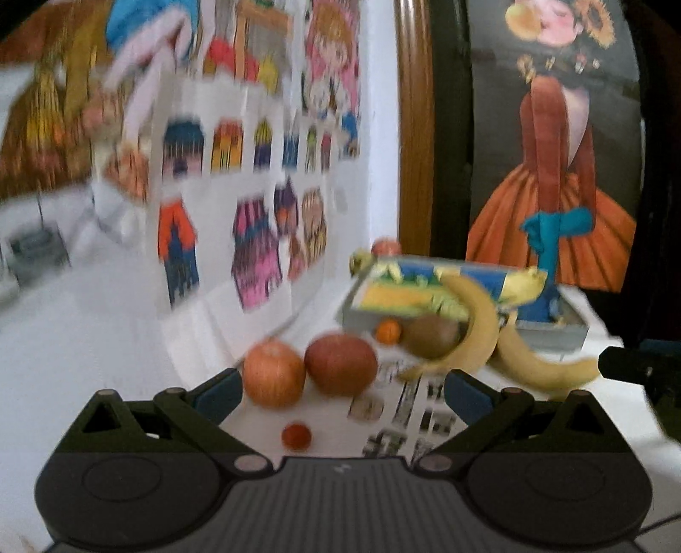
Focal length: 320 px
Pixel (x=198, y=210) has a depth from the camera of 23 cm.
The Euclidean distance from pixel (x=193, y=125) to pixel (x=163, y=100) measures 4 cm.
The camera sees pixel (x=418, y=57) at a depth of 53 cm.
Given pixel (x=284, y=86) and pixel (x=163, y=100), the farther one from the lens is pixel (x=284, y=86).
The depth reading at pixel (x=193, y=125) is 20 cm.
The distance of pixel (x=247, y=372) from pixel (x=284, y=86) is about 31 cm.
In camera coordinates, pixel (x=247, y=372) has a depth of 27 cm.
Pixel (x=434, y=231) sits 79 cm from the camera.
